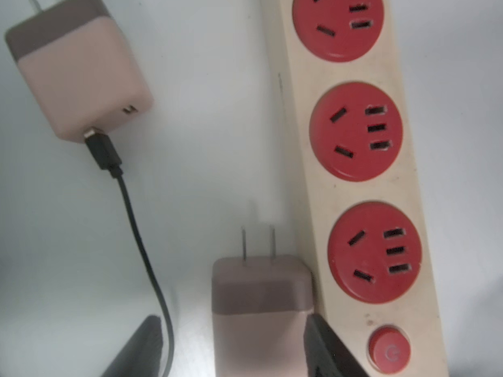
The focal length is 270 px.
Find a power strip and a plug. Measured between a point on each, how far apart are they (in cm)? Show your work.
Power strip: at (364, 252), depth: about 10.7 cm
Plug: at (69, 48), depth: about 10.7 cm
Offset in the image plane: about 13.8 cm
Depth offset = 10.7 - 10.7 = 0.0 cm
Straight-line distance = sqrt(offset in the image plane^2 + depth offset^2) = sqrt(13.8^2 + 0.0^2) = 13.8 cm
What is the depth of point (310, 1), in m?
0.109
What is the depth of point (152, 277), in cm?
12.9
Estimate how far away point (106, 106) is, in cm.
11.0
